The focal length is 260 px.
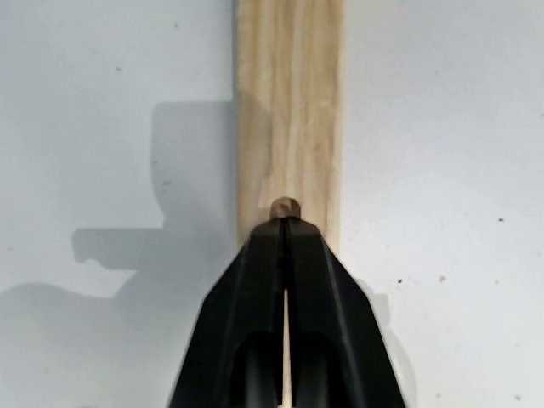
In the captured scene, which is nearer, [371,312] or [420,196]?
[371,312]

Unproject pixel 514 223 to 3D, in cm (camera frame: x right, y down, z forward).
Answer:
(9.2, 0.3, 9.9)

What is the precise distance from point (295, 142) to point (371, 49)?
44 mm

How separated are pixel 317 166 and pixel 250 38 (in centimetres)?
5.4

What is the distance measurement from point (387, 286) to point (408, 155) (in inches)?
2.02

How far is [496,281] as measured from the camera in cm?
10.1

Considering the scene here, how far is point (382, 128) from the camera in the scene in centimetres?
9.8

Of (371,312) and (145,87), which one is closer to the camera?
(371,312)

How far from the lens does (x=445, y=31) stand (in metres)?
0.095

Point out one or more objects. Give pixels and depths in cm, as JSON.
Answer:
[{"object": "small brown knob", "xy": [286, 207], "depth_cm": 10.0}]

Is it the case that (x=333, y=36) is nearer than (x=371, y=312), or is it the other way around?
(x=371, y=312)

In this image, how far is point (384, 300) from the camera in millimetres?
104

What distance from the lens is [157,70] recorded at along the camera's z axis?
0.336 feet

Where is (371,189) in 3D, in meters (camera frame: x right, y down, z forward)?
(0.037, -0.010, 0.099)

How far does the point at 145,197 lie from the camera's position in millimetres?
107

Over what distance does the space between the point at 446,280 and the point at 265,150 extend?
3.46 inches

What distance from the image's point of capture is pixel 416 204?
3.94 inches

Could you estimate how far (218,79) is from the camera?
10.1 cm
